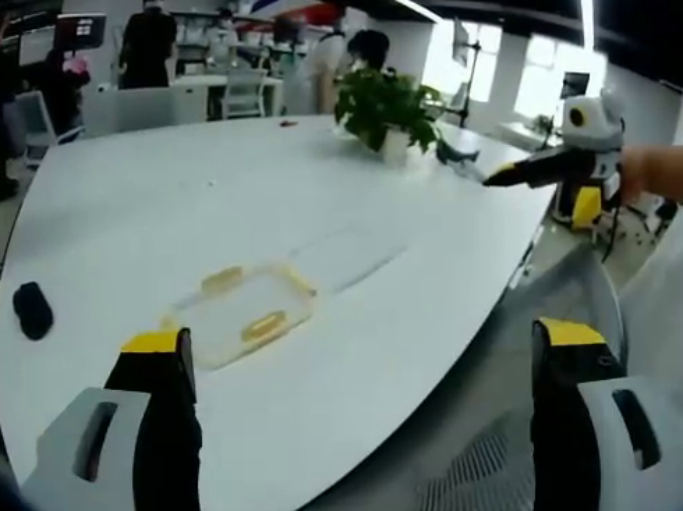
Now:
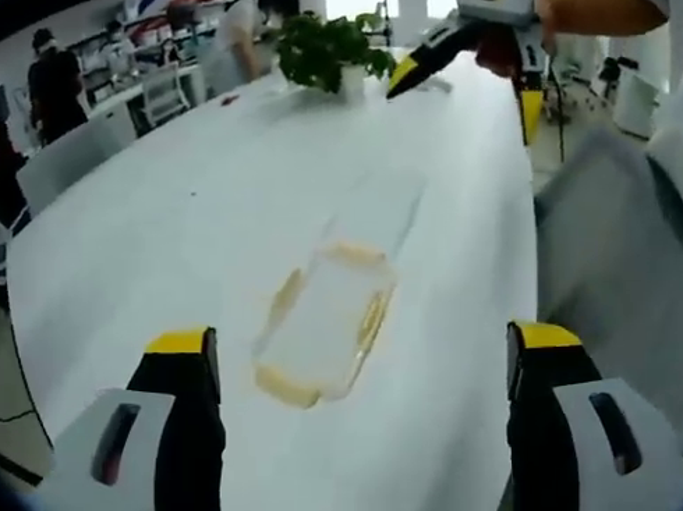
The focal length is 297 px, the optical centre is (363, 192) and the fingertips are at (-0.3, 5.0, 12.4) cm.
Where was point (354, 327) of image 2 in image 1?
[244, 325]
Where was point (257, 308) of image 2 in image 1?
[195, 278]
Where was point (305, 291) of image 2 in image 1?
[238, 288]
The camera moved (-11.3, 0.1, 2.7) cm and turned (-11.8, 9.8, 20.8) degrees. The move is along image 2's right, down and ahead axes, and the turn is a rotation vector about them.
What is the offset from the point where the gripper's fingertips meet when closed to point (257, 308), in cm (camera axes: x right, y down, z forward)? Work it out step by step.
Match in image 1: (195, 278)
Lens distortion: too large to triangulate
Depth ≈ 30.8 cm
Right of the camera ≈ -12.2 cm
Down from the camera ≈ 13.4 cm
From the fingertips = (right, down, depth) − fingertips = (-12.2, 13.4, 30.8) − (-0.3, 5.0, 12.4) = (-11.9, 8.4, 18.4) cm
Would the fingertips close on that exact spot? no
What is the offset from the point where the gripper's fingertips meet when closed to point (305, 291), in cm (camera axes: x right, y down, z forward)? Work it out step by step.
Match in image 1: (238, 288)
Lens distortion: too large to triangulate
Depth ≈ 32.7 cm
Right of the camera ≈ -6.6 cm
Down from the camera ≈ 11.6 cm
From the fingertips = (right, down, depth) − fingertips = (-6.6, 11.6, 32.7) − (-0.3, 5.0, 12.4) = (-6.3, 6.6, 20.3) cm
Would the fingertips close on that exact spot? no
